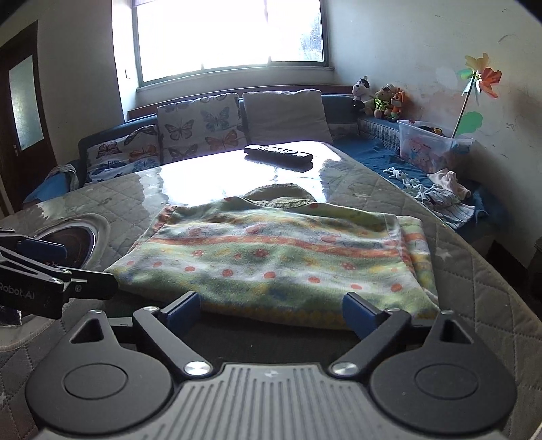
Q: Which is closest to the camera between the spot at pixel (x=250, y=66) and the spot at pixel (x=221, y=110)?
A: The nearer one is the spot at pixel (x=221, y=110).
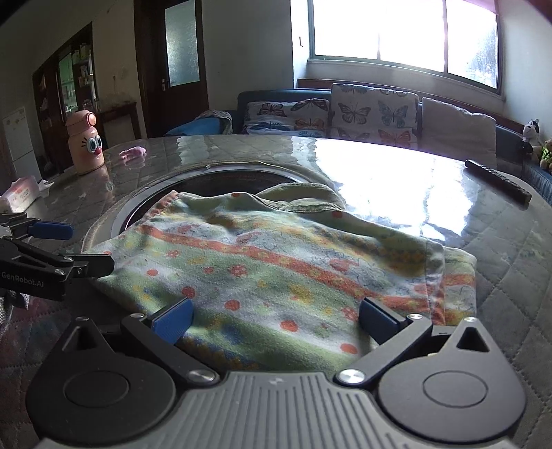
Q: Which is closest to the camera between the spot at pixel (x=156, y=64) and the spot at pixel (x=160, y=331)?
A: The nearer one is the spot at pixel (x=160, y=331).
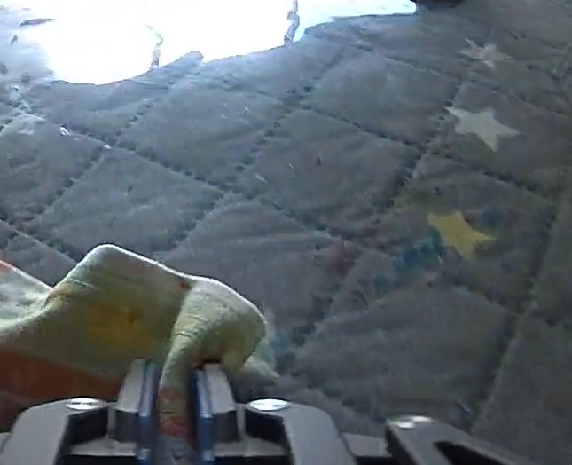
Q: Which is closest to the camera between the spot at pixel (x=438, y=188) and the spot at pixel (x=123, y=35)?
A: The nearer one is the spot at pixel (x=438, y=188).
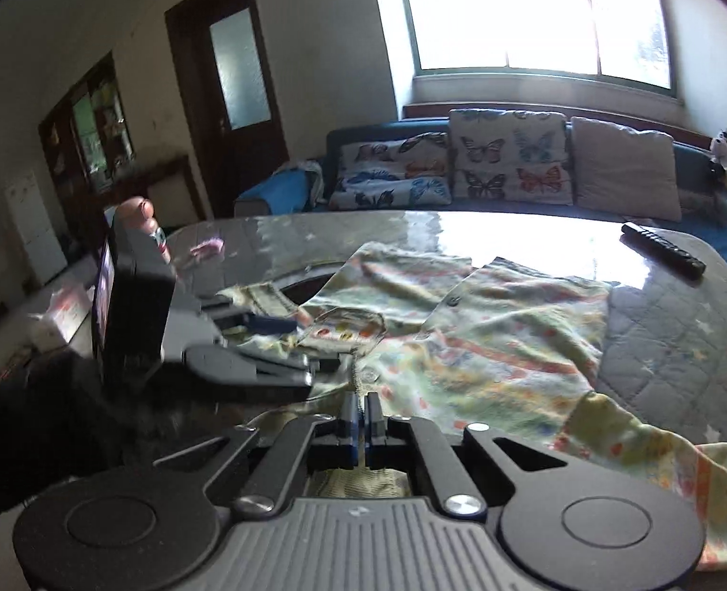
Q: Which is closest to the camera between the spot at pixel (x=269, y=289) and the spot at pixel (x=229, y=172)?
A: The nearer one is the spot at pixel (x=269, y=289).
